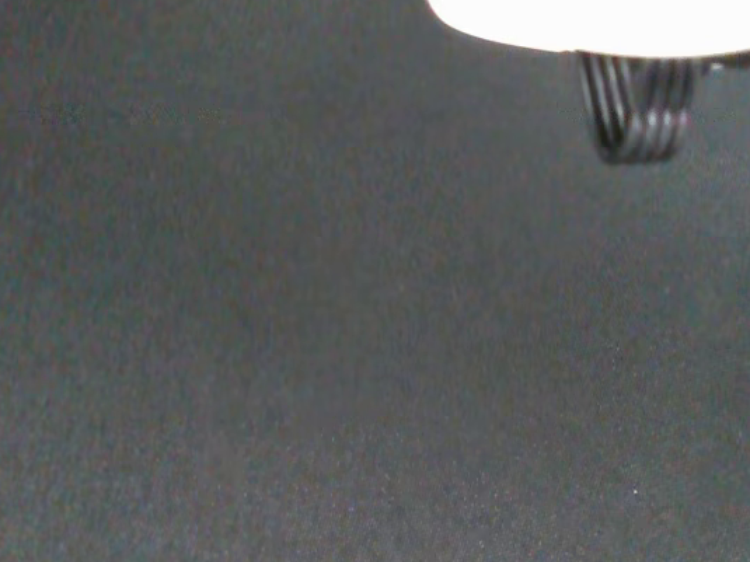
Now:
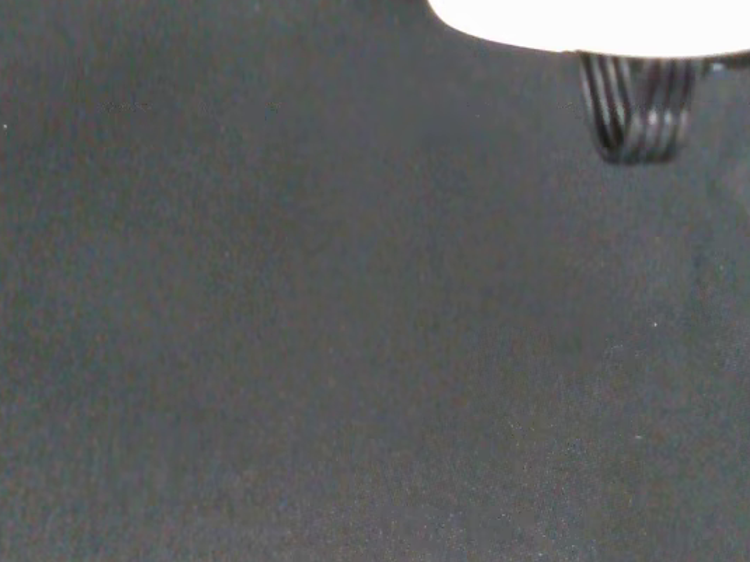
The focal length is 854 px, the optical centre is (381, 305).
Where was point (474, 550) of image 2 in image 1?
[559, 484]
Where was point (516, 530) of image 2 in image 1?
[607, 464]
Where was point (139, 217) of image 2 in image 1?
[181, 89]
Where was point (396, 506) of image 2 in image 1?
[471, 433]
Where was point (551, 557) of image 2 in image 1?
[646, 494]
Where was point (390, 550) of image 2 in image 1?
[463, 481]
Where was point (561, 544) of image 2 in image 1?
[657, 481]
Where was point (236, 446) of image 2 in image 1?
[290, 359]
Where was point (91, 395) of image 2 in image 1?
[124, 295]
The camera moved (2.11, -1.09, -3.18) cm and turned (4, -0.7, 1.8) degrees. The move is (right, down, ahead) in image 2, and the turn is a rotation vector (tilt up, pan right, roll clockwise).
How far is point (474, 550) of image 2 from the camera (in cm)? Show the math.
In image 1: (559, 484)
Lens distortion: small
Corrected for the turn = (559, 484) rotated by (-4, 0.7, -1.8) degrees = (580, 542)
Disparity in x = 580 - 474 = 106 px
Pixels from centre = 580 - 381 = 199 px
Depth = (focal length * move right - pixels from centre * move ahead) / disparity = (854 * 2.11 - 199 * (-3.18)) / 106 = (1801.94 - (-632.82)) / 106 = 2434.76 / 106 = 23.0 cm
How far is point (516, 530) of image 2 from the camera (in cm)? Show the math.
In image 1: (607, 464)
Lens distortion: small
Corrected for the turn = (607, 464) rotated by (-4, 0.7, -1.8) degrees = (628, 520)
Disparity in x = 628 - 516 = 112 px
Pixels from centre = 628 - 381 = 247 px
Depth = (focal length * move right - pixels from centre * move ahead) / disparity = (854 * 2.11 - 247 * (-3.18)) / 112 = (1801.94 - (-785.46)) / 112 = 2587.4 / 112 = 23.1 cm
